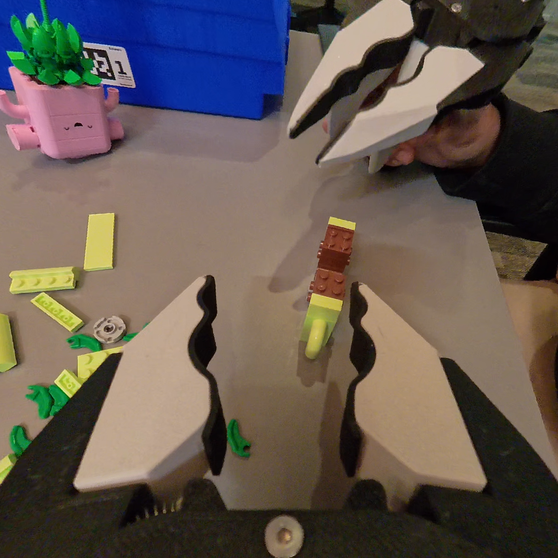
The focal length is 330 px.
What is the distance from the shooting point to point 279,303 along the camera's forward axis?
0.674 ft

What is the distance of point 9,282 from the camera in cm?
20.0

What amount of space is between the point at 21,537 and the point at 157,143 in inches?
11.64

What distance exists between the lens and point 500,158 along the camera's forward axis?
0.814 feet

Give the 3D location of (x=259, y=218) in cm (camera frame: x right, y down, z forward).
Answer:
(-1.4, -4.3, 25.1)

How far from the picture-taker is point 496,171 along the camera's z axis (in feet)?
0.83

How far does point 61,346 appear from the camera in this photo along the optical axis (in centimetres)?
17.8

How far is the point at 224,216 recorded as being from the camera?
249 mm

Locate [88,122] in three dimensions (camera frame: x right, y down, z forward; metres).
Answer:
(-0.136, -0.110, 0.254)

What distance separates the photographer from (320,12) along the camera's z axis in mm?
2094

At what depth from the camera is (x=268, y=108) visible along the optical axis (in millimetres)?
345

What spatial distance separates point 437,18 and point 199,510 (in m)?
0.25

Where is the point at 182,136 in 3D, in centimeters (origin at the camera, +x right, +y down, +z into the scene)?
(-8.3, -12.2, 30.4)

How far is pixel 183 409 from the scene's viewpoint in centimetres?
7.3
